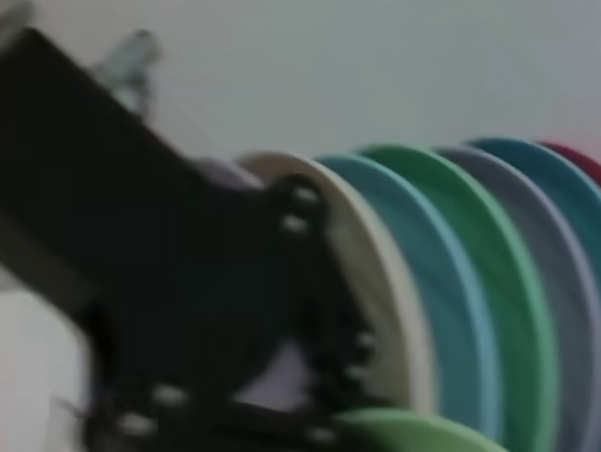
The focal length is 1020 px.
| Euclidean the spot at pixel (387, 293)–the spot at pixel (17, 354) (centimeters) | 43.6 |
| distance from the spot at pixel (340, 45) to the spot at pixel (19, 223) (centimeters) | 47.3 |
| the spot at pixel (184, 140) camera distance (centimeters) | 89.9 |
